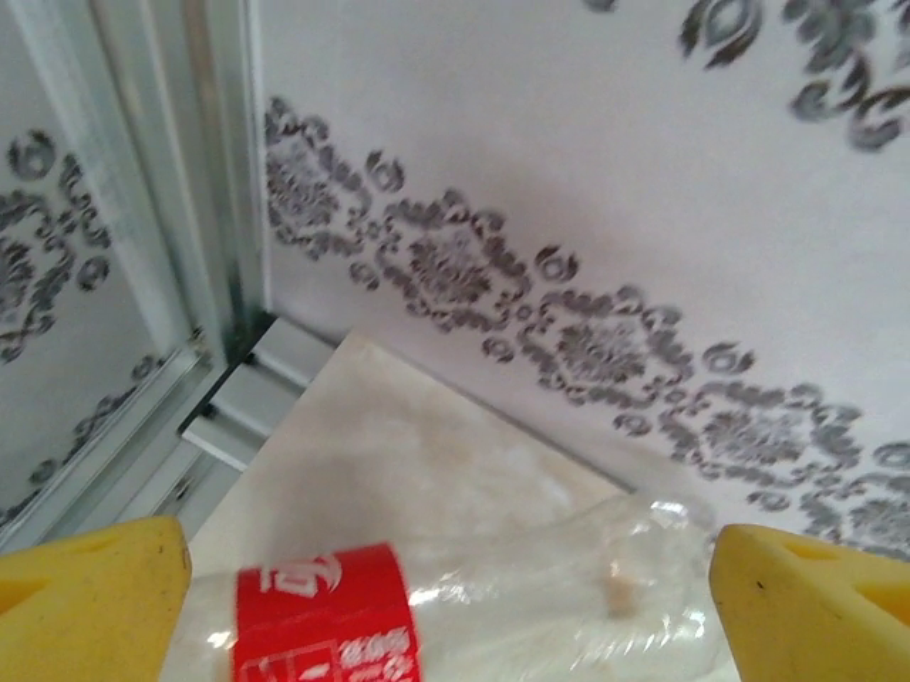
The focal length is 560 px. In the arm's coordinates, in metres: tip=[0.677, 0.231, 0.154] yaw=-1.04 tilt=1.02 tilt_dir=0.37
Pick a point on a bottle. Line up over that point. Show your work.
Bottle: pixel (599, 596)
Going straight down, the gripper lands at: (354, 620)
Gap right in the picture ≈ 0.096 m
Gap up in the picture ≈ 0.012 m
Picture right, in the arm's axes = (cos(yaw), sin(yaw)) = (cos(-1.04), sin(-1.04)) = (0.506, -0.862)
Picture up, in the arm's axes = (-sin(yaw), cos(yaw)) = (0.862, 0.506)
Move = gap right · picture right + gap up · picture up = 0.096 · (0.506, -0.862) + 0.012 · (0.862, 0.506) = (0.059, -0.077) m
New position = tip + move = (0.677, 0.231) + (0.059, -0.077) = (0.736, 0.154) m
Distance to move = √(0.059² + (-0.077)²) = 0.097 m
Already lined up (within 0.02 m)? 0.097 ≥ 0.02, so no
